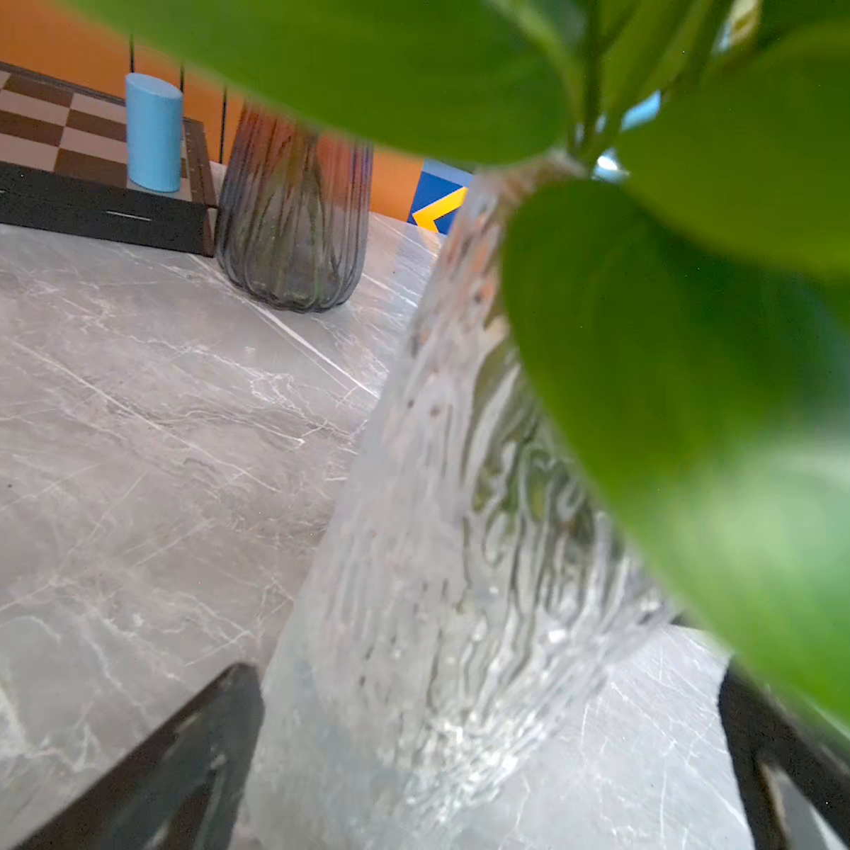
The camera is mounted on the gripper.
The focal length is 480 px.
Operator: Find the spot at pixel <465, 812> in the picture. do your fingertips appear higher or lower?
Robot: Higher
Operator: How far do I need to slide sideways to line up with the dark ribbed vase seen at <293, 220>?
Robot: 0.134 metres to the left
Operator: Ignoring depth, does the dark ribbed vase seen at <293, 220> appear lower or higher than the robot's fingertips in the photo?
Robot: Higher
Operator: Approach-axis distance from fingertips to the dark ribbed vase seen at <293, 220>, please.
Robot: About 0.277 metres
